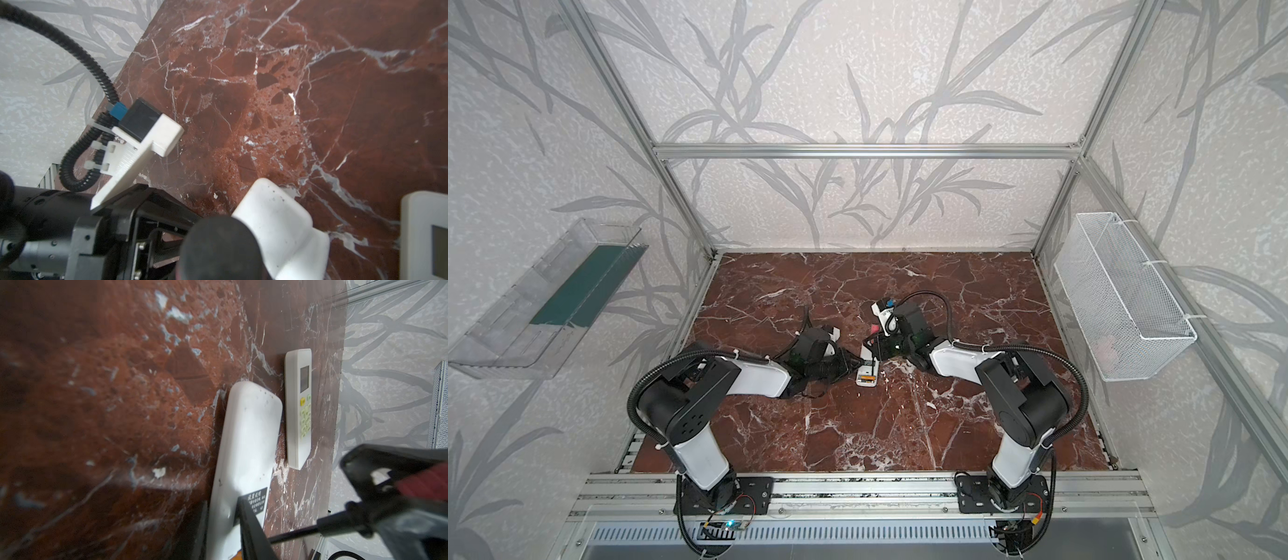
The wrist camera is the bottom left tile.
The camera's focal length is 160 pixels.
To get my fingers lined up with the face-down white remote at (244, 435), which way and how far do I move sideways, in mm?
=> 14 mm to the right
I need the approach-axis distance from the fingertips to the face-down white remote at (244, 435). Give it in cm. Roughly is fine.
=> about 2 cm
